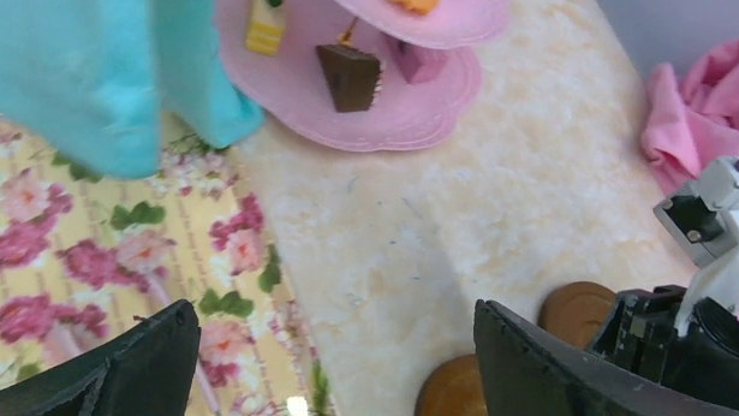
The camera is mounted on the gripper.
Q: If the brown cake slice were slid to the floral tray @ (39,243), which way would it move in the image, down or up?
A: down
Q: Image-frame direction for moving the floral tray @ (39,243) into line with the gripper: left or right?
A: right
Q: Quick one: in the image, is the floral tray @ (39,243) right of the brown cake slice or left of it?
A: left
